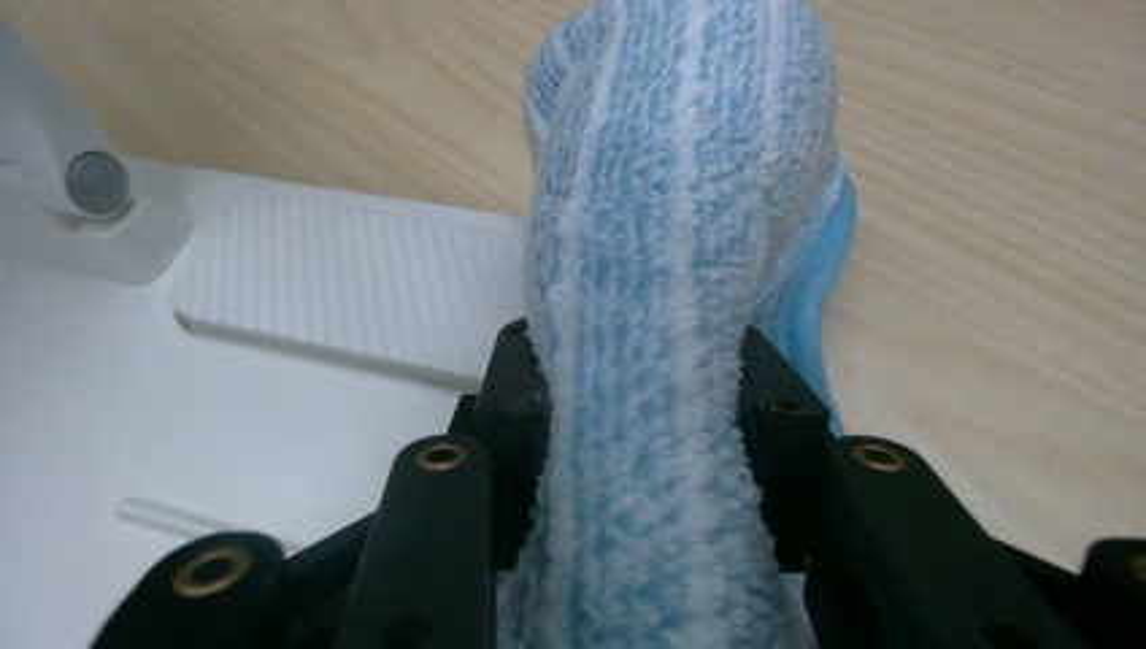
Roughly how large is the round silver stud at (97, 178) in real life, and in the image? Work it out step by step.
Actual size ≈ 1.4 cm
Opposite edges: (97, 152), (97, 217)
Size in pixels = 217 - 152 = 65 px
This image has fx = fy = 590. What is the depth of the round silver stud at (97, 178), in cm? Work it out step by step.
Distance from the camera = focal length · actual size / size in pixels = 590 · 1.4 / 65 = 12.7 cm
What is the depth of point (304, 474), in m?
0.119
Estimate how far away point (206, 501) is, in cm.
11.7
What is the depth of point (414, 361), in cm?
12.9
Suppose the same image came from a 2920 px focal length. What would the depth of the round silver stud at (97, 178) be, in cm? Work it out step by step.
Distance from the camera = focal length · actual size / size in pixels = 2920 · 1.4 / 65 = 62.9 cm
